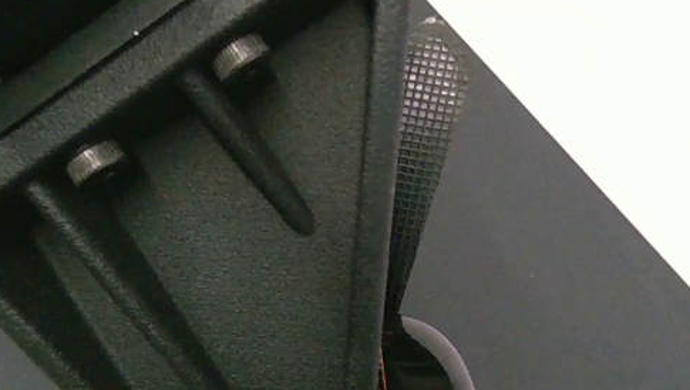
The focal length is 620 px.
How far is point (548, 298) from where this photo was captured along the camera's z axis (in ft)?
1.717

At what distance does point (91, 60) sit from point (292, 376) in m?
0.046

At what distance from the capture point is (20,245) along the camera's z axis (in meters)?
0.078

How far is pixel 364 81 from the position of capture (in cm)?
7.5

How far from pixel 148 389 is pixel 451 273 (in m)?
0.430

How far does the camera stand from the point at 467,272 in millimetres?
503

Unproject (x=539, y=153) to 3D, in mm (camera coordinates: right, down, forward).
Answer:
(211, -45, 668)

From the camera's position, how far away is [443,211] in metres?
0.540

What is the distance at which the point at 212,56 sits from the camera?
0.230ft

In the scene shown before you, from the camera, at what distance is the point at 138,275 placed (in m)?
0.078

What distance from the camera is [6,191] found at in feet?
0.237

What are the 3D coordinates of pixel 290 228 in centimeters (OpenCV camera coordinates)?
(-0.7, 0.4, 7.7)

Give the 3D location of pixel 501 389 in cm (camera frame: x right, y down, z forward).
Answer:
(11.2, 13.9, 44.1)

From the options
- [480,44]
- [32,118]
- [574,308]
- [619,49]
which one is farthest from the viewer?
[480,44]

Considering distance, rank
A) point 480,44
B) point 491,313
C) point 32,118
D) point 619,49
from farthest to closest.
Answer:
point 480,44, point 619,49, point 491,313, point 32,118

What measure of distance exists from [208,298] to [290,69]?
0.031m

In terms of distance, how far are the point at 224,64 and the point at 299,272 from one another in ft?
0.089

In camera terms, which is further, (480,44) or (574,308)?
(480,44)

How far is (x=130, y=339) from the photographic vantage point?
0.081 meters

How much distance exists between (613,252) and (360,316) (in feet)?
1.930

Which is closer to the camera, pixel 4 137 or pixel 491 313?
pixel 4 137

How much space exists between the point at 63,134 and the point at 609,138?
2.270ft
